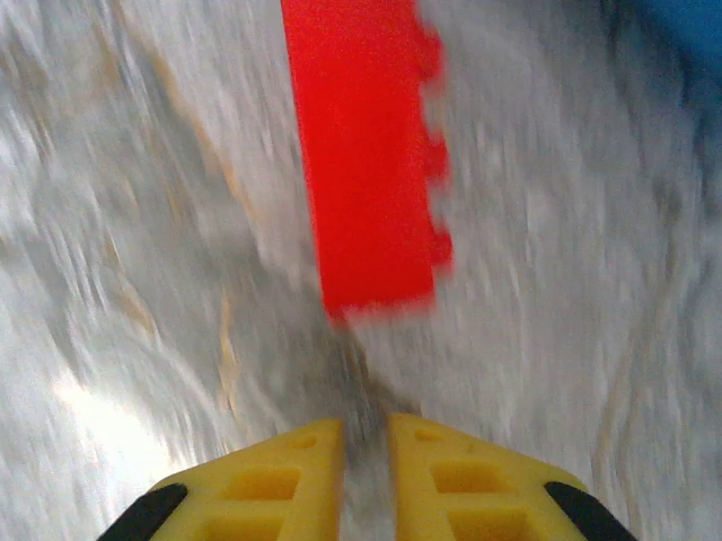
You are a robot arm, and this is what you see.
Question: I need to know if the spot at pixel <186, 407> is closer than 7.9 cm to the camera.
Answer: No.

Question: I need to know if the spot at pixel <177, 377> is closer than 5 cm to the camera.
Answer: No.

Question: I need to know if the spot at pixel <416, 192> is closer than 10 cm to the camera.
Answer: Yes.

